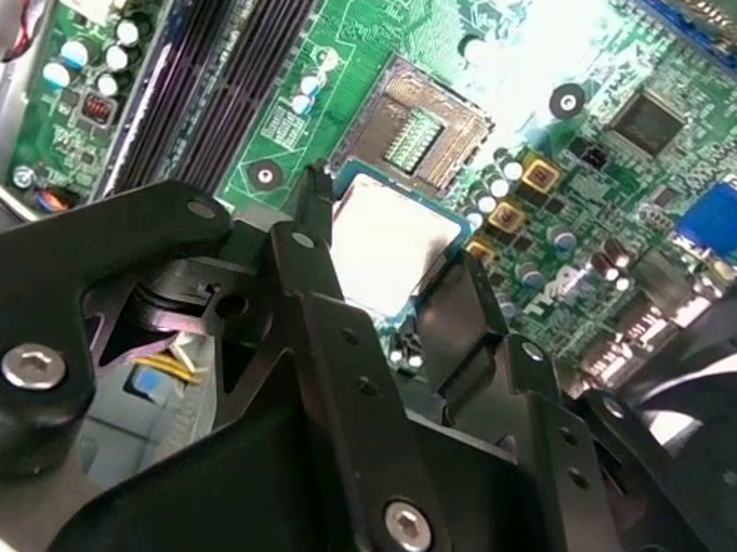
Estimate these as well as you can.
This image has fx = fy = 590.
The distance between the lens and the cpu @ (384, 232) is 0.152 metres.
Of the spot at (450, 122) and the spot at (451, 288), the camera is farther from the spot at (450, 122).
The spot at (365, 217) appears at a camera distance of 0.149 metres.
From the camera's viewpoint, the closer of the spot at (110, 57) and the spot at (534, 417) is the spot at (534, 417).
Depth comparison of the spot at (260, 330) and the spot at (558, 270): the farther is the spot at (558, 270).
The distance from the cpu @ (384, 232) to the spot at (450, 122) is 0.066 metres.
